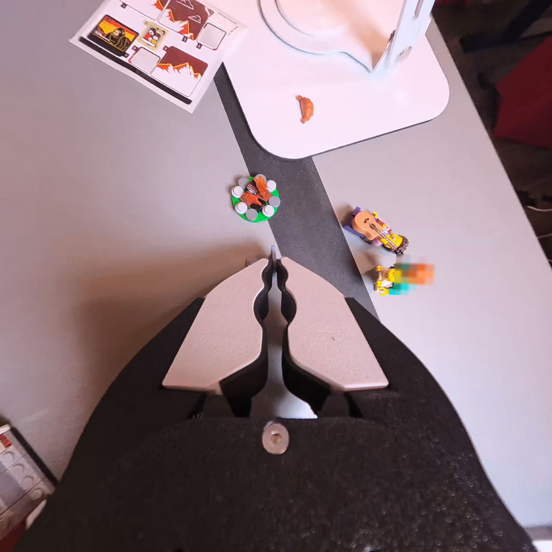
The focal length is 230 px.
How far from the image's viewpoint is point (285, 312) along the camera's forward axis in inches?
4.15

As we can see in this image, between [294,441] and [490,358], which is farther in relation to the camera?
[490,358]

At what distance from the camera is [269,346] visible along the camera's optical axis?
0.492 ft

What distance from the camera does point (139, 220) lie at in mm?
152

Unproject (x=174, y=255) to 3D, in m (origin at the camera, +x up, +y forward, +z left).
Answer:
(0.013, 0.152, 0.066)

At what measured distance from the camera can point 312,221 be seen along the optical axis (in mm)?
165

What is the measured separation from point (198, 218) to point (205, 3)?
6.50 inches

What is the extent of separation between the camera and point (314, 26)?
0.566ft

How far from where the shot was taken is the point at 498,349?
0.546 ft

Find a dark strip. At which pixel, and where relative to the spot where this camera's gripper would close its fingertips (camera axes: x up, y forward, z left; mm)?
(301, 209), offset (39, 21, -19)

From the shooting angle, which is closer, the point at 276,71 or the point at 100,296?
the point at 100,296

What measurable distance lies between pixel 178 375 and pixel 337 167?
169 mm

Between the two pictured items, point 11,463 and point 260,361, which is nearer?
point 260,361

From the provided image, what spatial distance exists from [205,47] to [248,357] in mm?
219

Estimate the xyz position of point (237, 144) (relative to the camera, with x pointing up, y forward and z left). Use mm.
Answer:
(95, 166, 27)

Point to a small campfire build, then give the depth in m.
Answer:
[255, 198], 0.149 m

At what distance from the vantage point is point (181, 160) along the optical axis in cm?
16.0

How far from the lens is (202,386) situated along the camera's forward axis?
6.4 centimetres

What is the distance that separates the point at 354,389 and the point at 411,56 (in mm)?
257

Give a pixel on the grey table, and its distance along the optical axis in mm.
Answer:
(104,179), 153 mm
